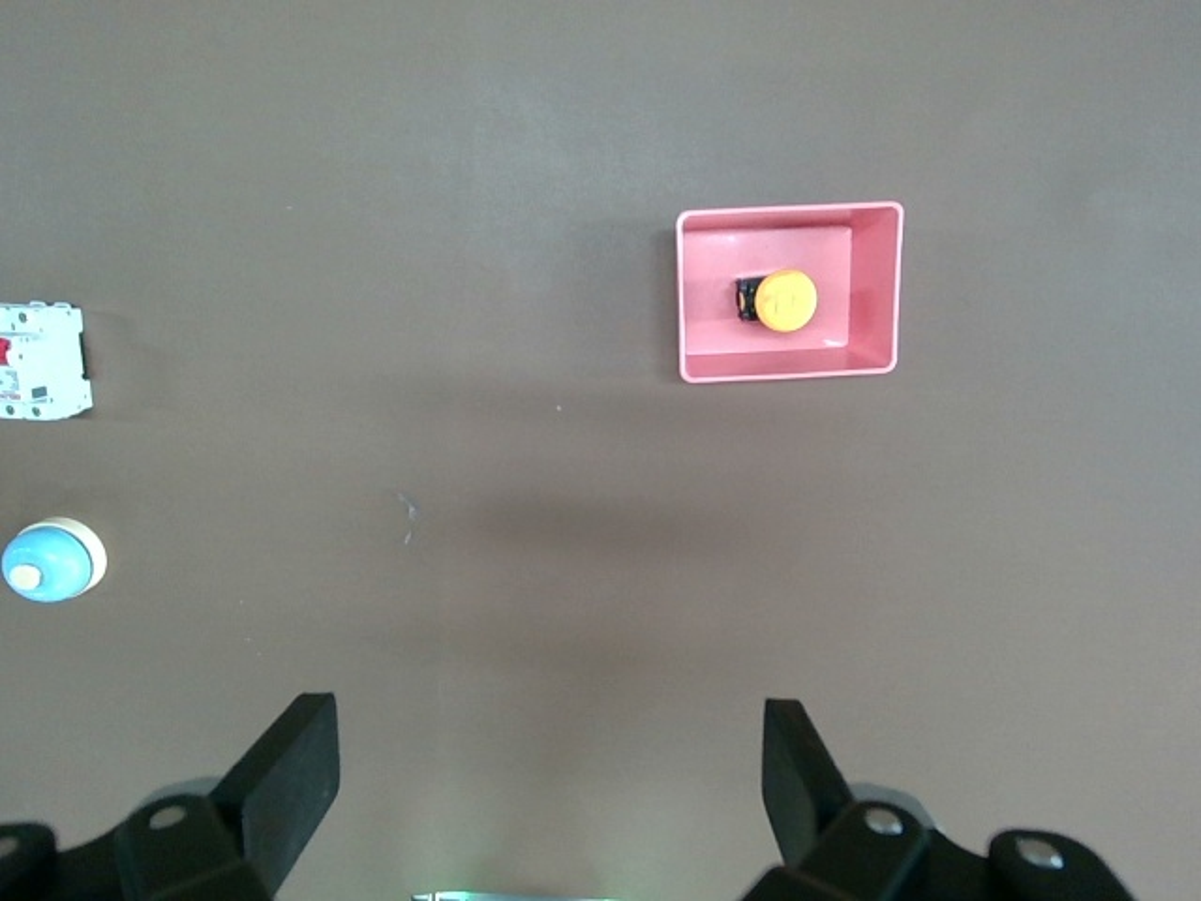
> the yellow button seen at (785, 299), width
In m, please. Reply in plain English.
roughly 0.038 meters
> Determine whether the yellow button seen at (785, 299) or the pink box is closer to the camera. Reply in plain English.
Pretty sure it's the yellow button.
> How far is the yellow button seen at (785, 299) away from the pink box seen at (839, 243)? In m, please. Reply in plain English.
Somewhere around 0.107 meters.
